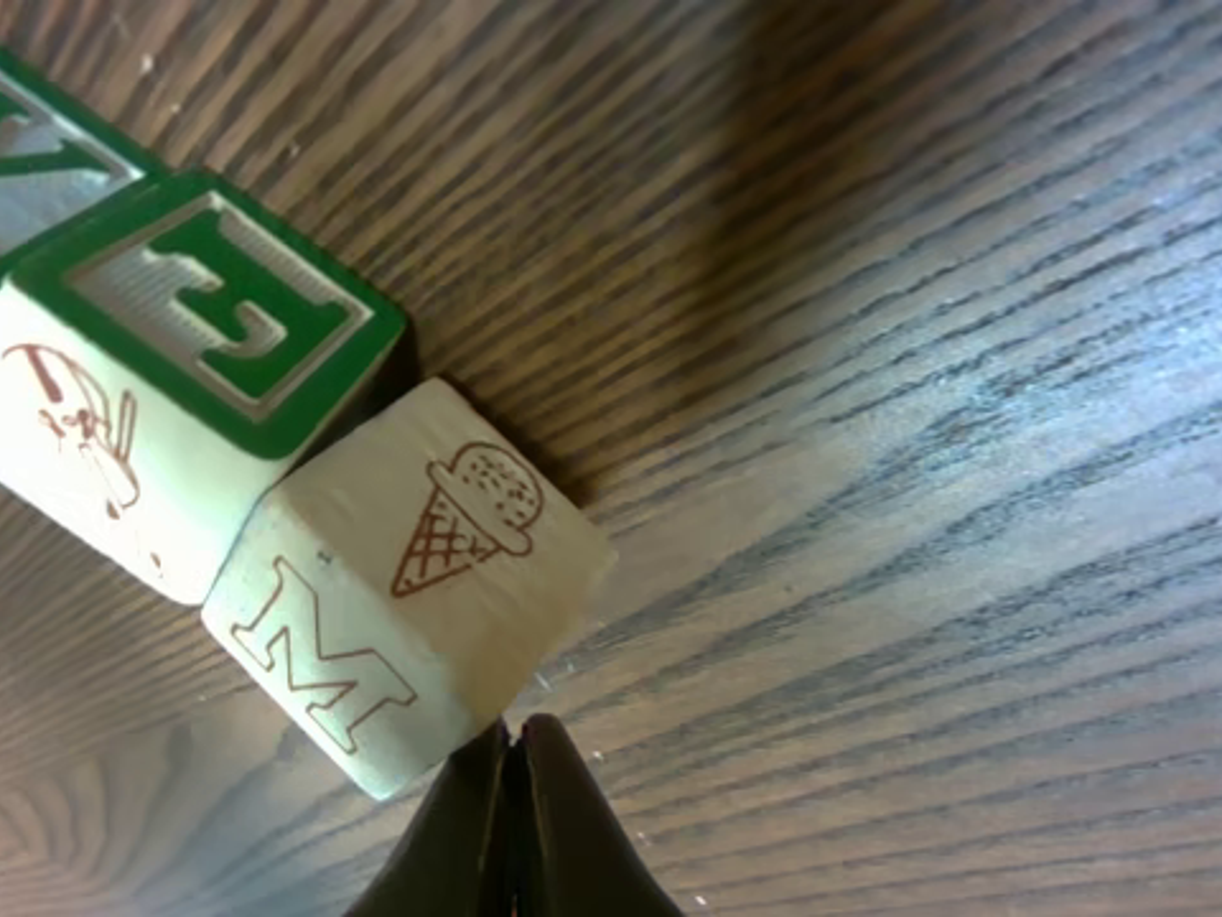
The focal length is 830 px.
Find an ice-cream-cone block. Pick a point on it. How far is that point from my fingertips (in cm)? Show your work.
Where the fingertips would meet: pixel (507, 758), depth ~ 9.5 cm
Ice-cream-cone block: pixel (418, 564), depth ~ 8.4 cm
Forward = object depth - fingertip depth = 8.4 - 9.5 = -1.1 cm
Right of the fingertips ~ -0.9 cm
Down from the fingertips ~ -2.4 cm
Total distance = sqrt(forward**2 + right**2 + down**2) = sqrt((-1.1)**2 + (-0.9)**2 + (-2.4)**2) = 2.8 cm
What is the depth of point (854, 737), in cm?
11.6
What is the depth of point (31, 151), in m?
0.088
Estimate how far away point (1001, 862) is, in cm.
12.2
